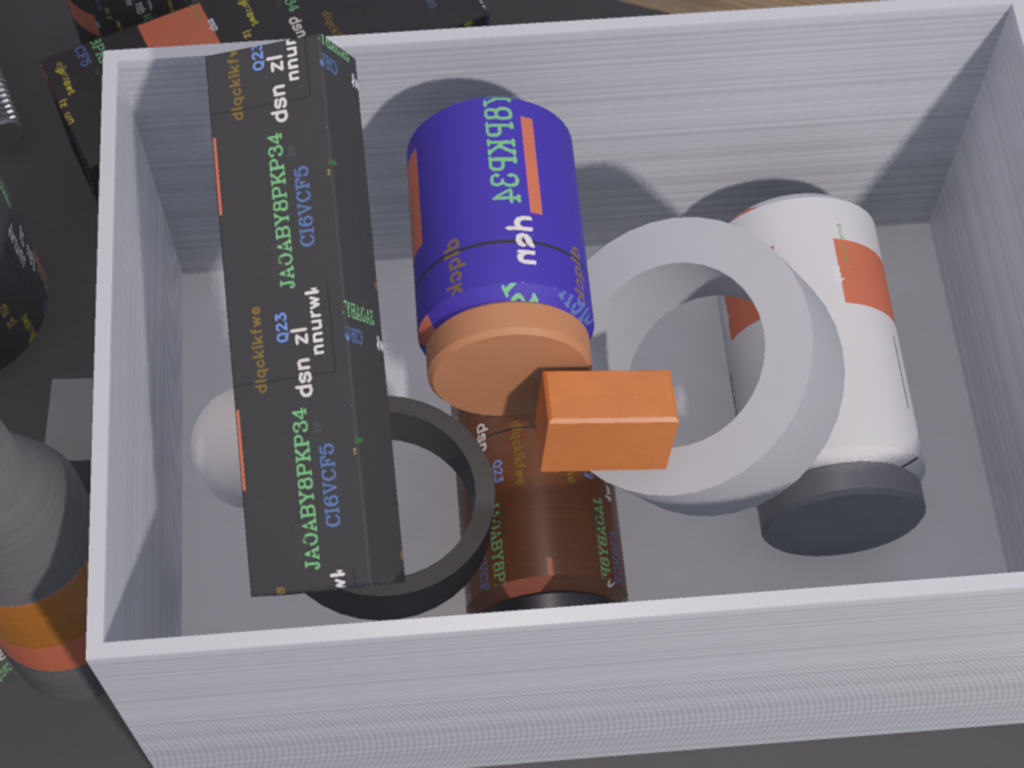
Depth estimate for the block near x=605, y=420, please.
a. 0.67 m
b. 1.14 m
c. 0.40 m
a
I'd like the distance from the camera to the jar near x=497, y=253.
a. 0.68 m
b. 1.28 m
a
Between point x=539, y=631 and point x=440, y=74, how much farther out is the latter?
a. 0.07 m
b. 0.13 m
c. 0.23 m
b
Farther one, the box near x=303, y=319 or point x=552, y=8?
a. point x=552, y=8
b. the box near x=303, y=319
a
I need to know which of point x=193, y=648 and point x=366, y=1 is farther from the camera.
a. point x=366, y=1
b. point x=193, y=648
a
how far is it the block near x=605, y=420 to the jar near x=497, y=253
a. 0.05 m
b. 0.08 m
c. 0.02 m
d. 0.03 m
b
How far from the camera would you say point x=235, y=746 is?
a. 0.71 m
b. 3.08 m
c. 1.48 m
d. 6.39 m
a
